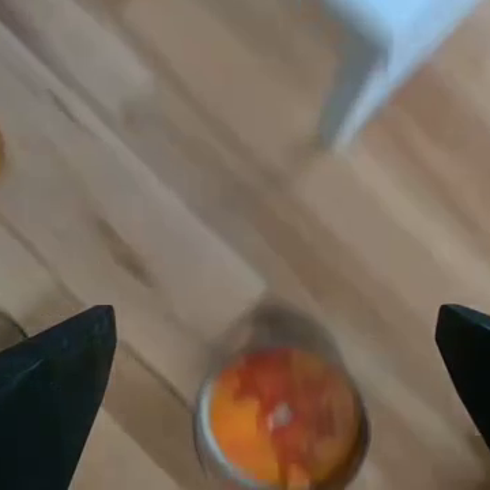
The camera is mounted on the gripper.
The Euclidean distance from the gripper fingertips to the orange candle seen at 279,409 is 11cm.
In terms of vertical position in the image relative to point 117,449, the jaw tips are further up.
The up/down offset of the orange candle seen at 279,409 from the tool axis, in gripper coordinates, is 9cm down.
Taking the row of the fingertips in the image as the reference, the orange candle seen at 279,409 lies below it.
